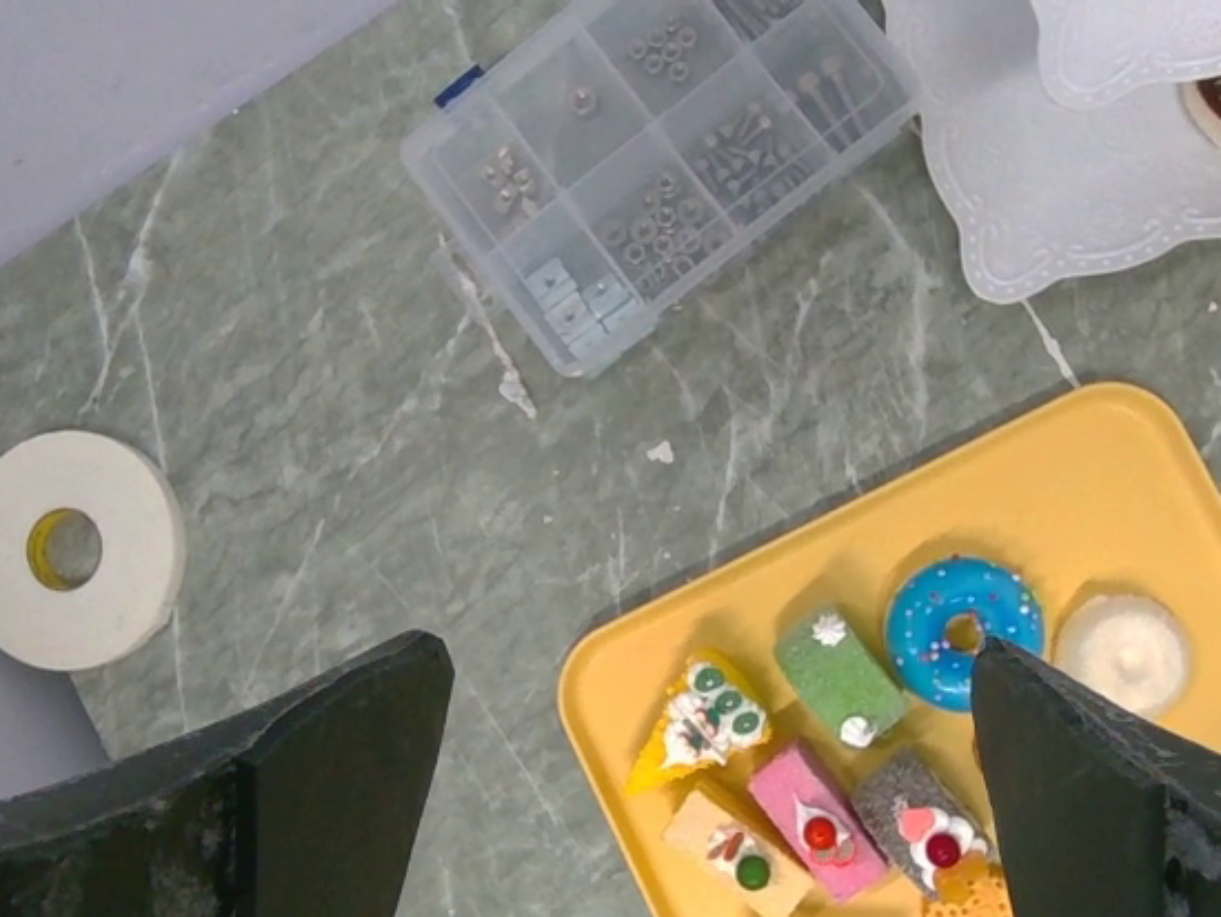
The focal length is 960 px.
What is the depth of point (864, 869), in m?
0.40
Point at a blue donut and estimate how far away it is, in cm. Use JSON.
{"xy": [957, 587], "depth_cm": 40.9}
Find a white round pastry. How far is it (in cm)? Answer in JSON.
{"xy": [1122, 649], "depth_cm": 40.3}
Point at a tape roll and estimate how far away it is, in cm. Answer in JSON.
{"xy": [69, 620], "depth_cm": 47.9}
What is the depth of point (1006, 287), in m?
0.42
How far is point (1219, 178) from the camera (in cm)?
42.3
